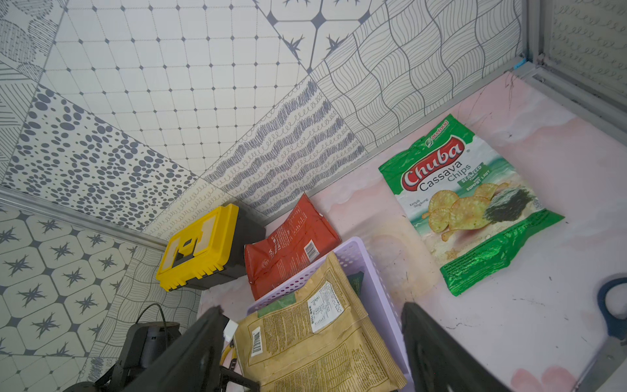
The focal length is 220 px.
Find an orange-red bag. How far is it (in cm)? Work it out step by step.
Pixel: (305, 237)
Endpoints: (248, 276), (323, 217)
Size in the image = √((323 − 248)² + (276 − 217)²) = 95 px
Real size ≈ 27.8 cm
Depth = focal length × real size / size in the image = 220 × 27.8 / 95 = 64.4 cm
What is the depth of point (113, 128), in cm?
50.7
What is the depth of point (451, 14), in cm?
41.8
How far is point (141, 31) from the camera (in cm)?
38.6
